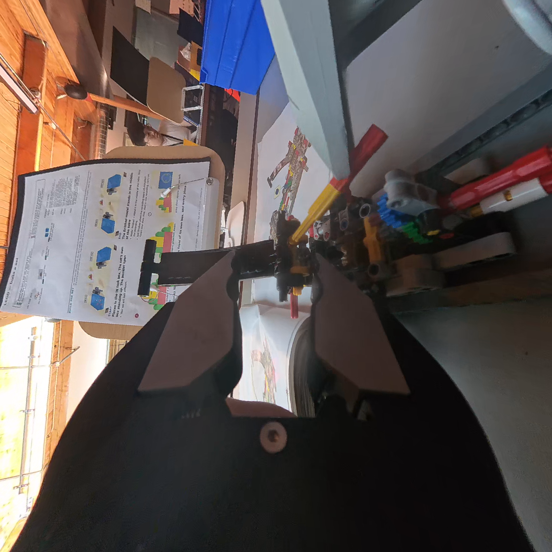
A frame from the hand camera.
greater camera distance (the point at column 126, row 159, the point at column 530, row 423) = point at column 126, row 159
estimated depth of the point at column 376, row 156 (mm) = 152
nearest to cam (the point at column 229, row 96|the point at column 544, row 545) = point at column 544, row 545
